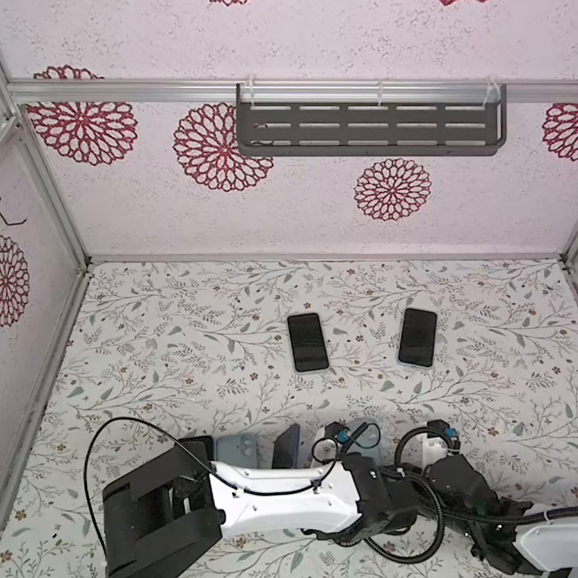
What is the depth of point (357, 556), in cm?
82.3
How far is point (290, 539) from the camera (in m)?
0.839
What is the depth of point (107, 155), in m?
1.057
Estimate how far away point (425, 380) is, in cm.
102.6
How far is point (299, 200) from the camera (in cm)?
116.9
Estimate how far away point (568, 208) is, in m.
1.185
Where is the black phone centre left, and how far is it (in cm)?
(308, 347), 106.9 cm
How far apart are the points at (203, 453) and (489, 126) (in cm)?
79.1
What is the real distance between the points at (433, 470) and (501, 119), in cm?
62.6
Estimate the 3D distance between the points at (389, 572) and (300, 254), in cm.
74.1
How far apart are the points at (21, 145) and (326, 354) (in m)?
0.723
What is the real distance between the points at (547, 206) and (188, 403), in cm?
89.6
